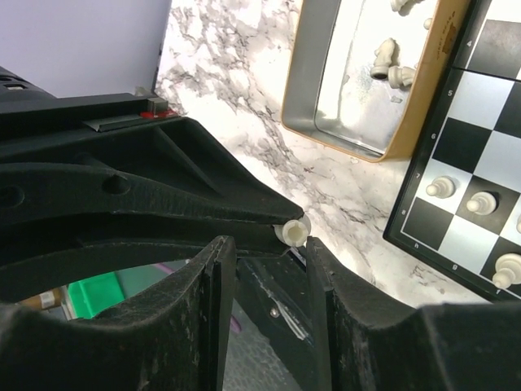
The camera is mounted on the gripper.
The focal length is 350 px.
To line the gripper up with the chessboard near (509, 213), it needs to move 15 cm to the right.
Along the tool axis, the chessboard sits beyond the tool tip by 6 cm.
